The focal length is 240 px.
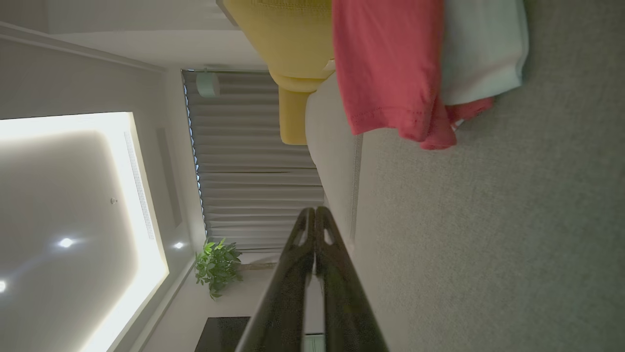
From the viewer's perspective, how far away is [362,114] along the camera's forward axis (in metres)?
0.222

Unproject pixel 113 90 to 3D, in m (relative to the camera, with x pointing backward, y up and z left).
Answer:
(-2.448, 1.105, 2.095)

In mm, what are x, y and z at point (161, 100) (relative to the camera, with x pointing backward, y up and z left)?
(-3355, 1344, 2147)

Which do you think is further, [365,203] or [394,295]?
[365,203]

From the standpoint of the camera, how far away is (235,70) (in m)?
3.451

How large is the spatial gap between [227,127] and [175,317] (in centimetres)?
272.2

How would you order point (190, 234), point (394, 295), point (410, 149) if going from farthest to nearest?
point (190, 234) → point (394, 295) → point (410, 149)

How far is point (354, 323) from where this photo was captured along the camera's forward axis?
56 mm

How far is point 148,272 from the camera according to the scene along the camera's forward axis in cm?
338.0

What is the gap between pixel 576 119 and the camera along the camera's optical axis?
0.098 meters

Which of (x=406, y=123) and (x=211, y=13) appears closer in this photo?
(x=406, y=123)

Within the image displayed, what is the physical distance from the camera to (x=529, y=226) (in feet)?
0.395

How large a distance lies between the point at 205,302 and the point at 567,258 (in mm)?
3835

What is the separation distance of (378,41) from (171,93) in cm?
412.4

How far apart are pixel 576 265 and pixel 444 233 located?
0.272 ft

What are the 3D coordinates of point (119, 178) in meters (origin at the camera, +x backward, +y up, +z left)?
(-2.821, 0.201, 2.310)

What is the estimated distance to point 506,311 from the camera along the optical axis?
13.3 cm

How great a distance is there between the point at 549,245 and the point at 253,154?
3.947 metres

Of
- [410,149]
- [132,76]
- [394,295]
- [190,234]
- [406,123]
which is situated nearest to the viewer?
[406,123]

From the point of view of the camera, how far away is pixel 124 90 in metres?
2.615

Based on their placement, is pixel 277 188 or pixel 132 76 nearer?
pixel 132 76

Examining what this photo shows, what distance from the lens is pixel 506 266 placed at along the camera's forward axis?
133mm

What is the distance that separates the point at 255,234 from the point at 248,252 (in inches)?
15.49
